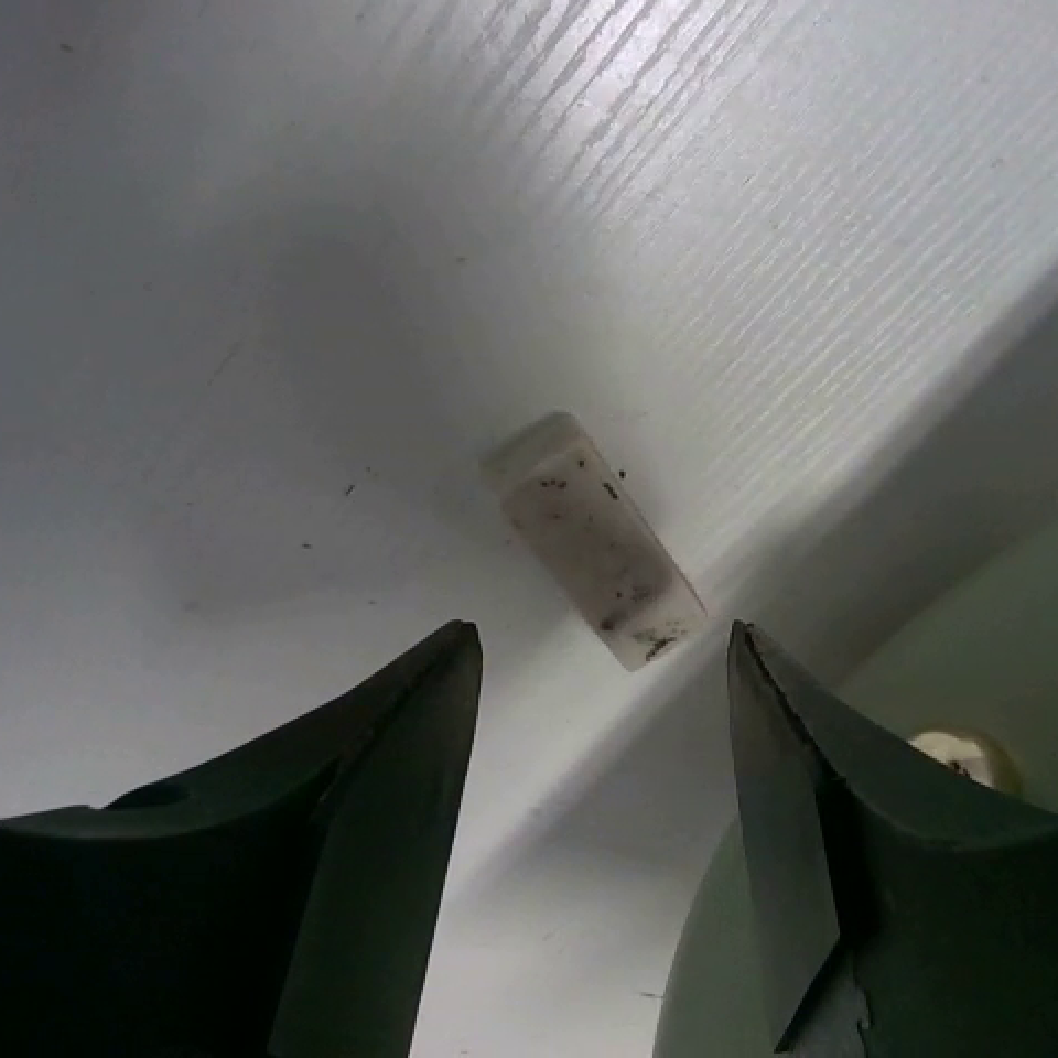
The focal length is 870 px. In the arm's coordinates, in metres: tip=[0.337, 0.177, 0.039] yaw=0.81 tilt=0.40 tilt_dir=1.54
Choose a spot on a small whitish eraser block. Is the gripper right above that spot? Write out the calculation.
Small whitish eraser block: pixel (565, 501)
Where the gripper would land: (578, 582)
Error right in the image ≈ -0.002 m
Error up in the image ≈ 0.018 m
Image right, in the arm's axes = (cos(yaw), sin(yaw)) = (cos(0.81), sin(0.81)) = (0.689, 0.724)
Image up, in the arm's axes = (-sin(yaw), cos(yaw)) = (-0.724, 0.689)
Move = error right * image right + error up * image up = -0.002 * (0.689, 0.724) + 0.018 * (-0.724, 0.689) = (-0.014, 0.011) m
New position = tip + move = (0.337, 0.177) + (-0.014, 0.011) = (0.323, 0.188) m
Distance to move = sqrt((-0.014)^2 + 0.011^2) = 0.018 m
Lined up (within 0.02 m)? 0.018 < 0.02, so yes
